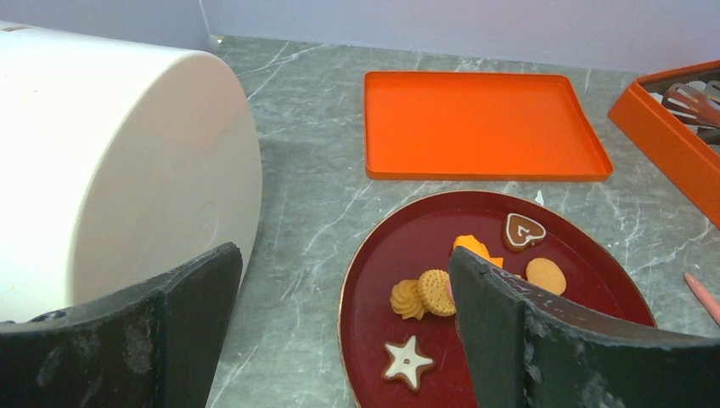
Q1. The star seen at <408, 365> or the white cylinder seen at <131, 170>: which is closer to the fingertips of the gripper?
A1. white cylinder

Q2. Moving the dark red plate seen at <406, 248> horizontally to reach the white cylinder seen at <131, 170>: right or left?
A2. left

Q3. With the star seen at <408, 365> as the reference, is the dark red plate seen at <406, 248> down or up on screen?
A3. up

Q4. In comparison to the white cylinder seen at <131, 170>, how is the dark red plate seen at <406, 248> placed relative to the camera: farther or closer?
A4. farther

